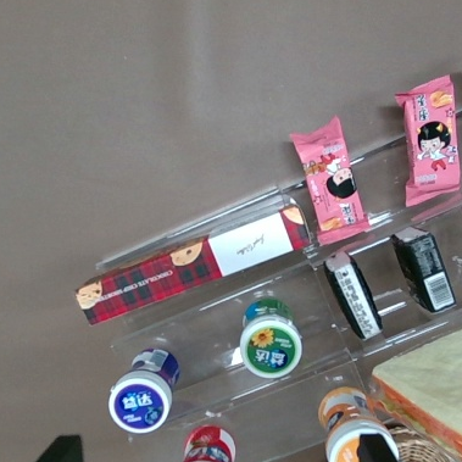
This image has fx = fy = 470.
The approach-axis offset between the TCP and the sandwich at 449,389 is 21.1 centimeters.
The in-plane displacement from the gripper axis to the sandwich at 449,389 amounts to 16.2 centimeters to the right and 6.3 centimeters down.
